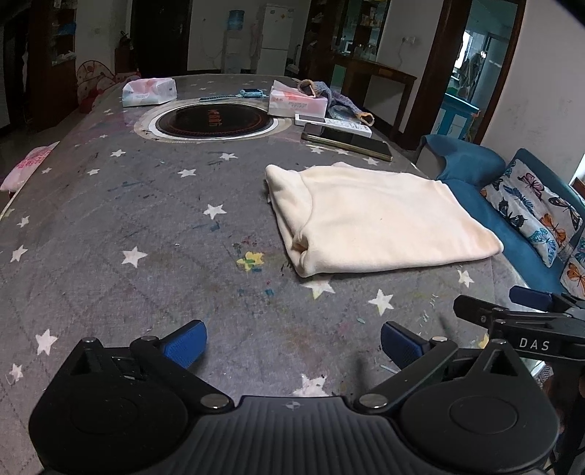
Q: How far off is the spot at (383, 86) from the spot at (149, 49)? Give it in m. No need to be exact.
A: 3.56 metres
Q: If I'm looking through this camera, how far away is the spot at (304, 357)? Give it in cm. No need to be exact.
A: 17 centimetres
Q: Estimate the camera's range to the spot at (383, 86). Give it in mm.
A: 2420 millimetres
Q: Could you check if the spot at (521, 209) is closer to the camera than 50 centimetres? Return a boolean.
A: False
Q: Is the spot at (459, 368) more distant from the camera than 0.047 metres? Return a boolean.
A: True
